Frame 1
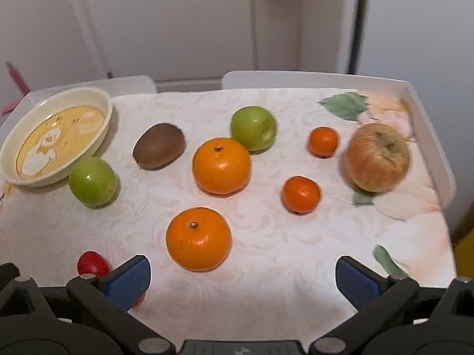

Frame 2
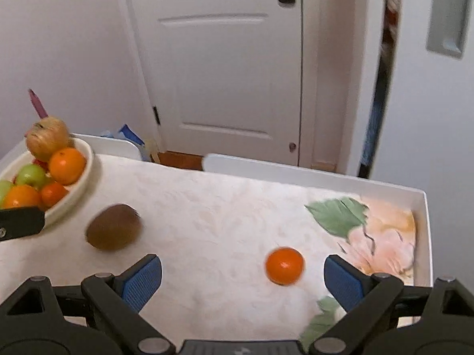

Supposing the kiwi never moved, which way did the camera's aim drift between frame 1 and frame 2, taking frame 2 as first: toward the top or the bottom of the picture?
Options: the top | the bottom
the bottom
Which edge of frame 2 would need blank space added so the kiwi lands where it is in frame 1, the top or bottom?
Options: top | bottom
bottom
